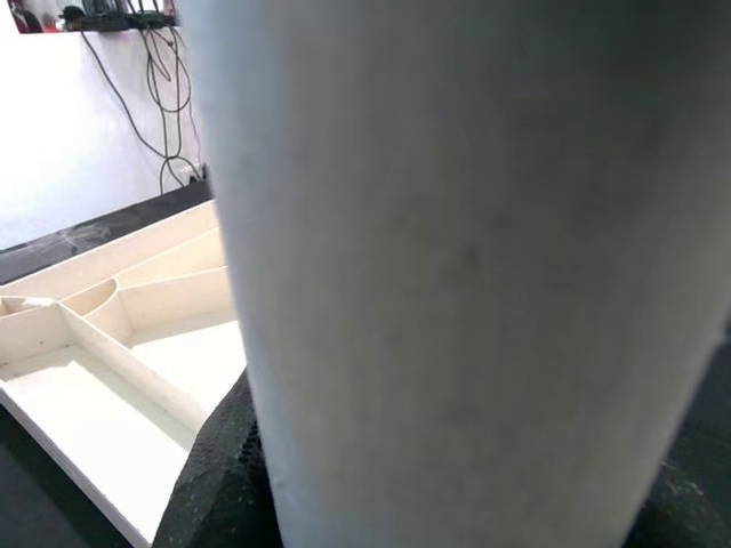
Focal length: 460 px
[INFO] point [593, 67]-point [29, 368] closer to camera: Point [593, 67]
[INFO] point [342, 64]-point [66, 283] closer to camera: Point [342, 64]
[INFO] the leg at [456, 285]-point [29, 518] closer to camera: The leg at [456, 285]
